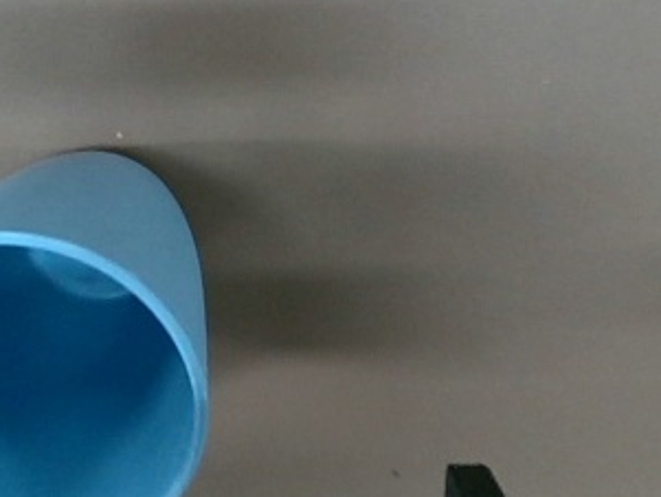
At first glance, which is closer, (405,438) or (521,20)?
(521,20)

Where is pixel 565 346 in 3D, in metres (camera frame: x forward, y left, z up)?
(0.307, -0.080, -0.033)

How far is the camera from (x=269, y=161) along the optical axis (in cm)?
26.9

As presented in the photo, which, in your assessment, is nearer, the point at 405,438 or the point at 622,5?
the point at 622,5

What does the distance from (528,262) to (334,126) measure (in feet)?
0.266

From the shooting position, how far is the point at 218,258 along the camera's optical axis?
0.923 ft

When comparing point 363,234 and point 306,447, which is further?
point 306,447

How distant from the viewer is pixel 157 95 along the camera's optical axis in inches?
10.10

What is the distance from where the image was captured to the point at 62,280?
0.918ft

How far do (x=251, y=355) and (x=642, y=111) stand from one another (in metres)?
0.150

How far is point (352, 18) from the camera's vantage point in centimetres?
25.3

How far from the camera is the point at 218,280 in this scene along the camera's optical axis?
0.934ft

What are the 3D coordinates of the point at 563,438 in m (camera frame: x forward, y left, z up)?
(0.324, -0.083, -0.067)

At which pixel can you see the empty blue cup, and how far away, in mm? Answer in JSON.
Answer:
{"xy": [20, 394], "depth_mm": 234}

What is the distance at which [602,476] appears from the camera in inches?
13.07

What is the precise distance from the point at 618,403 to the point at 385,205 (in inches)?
4.54

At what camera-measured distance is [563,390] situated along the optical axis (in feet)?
1.033

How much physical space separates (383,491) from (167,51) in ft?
0.587
